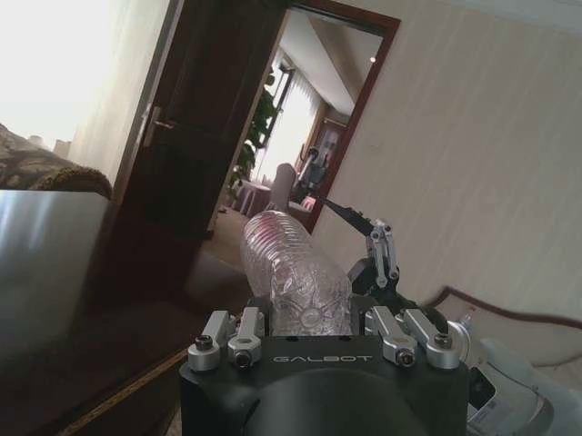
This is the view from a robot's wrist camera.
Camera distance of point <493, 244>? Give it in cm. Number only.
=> 216
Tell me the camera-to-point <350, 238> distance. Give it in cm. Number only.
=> 236
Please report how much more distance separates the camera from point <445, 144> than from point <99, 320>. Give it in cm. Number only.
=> 184
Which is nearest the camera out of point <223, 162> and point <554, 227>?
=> point <554, 227>
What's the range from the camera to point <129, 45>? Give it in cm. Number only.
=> 198
